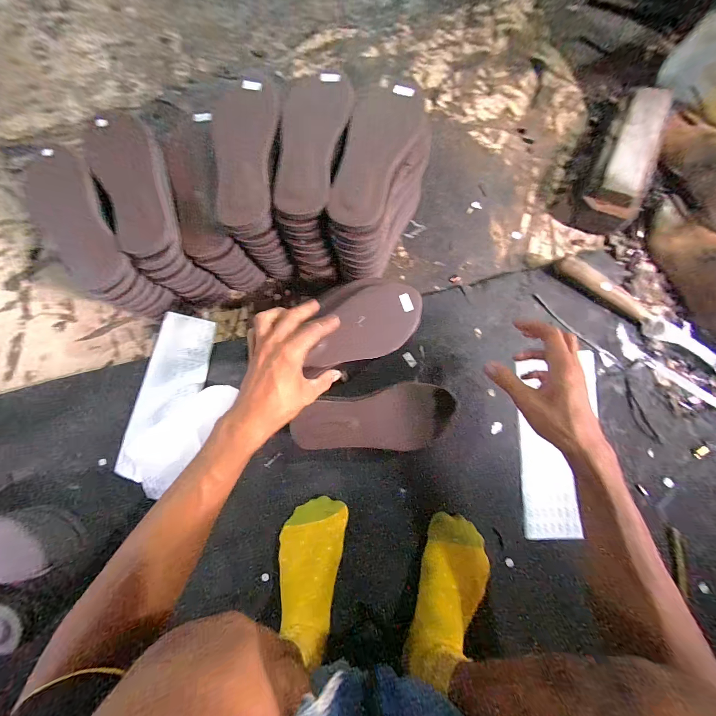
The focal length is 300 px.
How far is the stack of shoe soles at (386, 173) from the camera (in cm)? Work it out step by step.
Opposite edges: (396, 92), (348, 280)
Actual span ≈ 30.0 cm
Apparent span = √((396 − 348)² + (280 − 92)²) = 194 px
Distance from the camera = focal length × actual span ÷ apparent span = 300 × 30.0 ÷ 194 = 46.4 cm
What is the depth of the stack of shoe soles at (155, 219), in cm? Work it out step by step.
Opposite edges: (108, 117), (199, 301)
Actual span ≈ 32.9 cm
Apparent span = √((199 − 108)² + (301 − 117)²) = 205 px
Distance from the camera = focal length × actual span ÷ apparent span = 300 × 32.9 ÷ 205 = 48.1 cm
